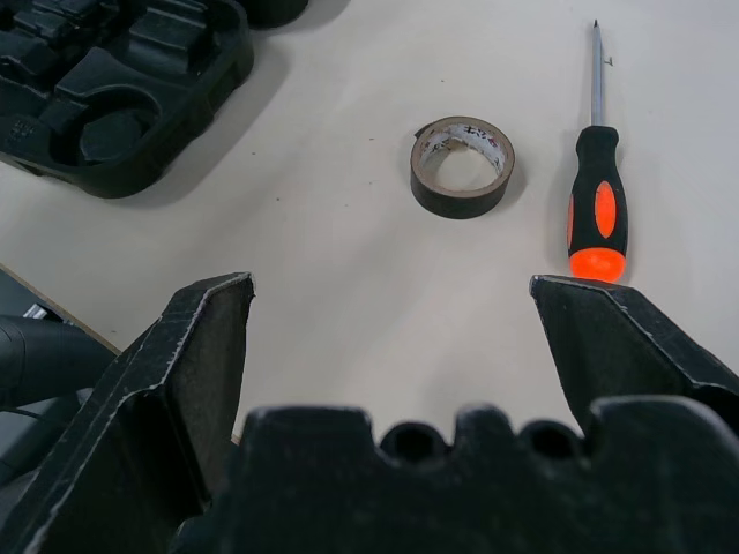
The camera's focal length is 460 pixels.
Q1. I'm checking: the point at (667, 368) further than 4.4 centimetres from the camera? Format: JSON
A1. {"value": true}

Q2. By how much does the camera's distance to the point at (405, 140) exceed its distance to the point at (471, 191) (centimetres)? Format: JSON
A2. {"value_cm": 4}

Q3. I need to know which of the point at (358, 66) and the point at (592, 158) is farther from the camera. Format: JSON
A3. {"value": "point at (358, 66)"}

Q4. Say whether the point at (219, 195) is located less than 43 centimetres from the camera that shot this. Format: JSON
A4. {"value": true}

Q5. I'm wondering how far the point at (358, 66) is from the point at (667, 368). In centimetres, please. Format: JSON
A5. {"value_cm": 26}

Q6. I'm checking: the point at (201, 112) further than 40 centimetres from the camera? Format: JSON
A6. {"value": false}

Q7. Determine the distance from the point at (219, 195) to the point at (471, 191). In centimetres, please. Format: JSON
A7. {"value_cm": 13}

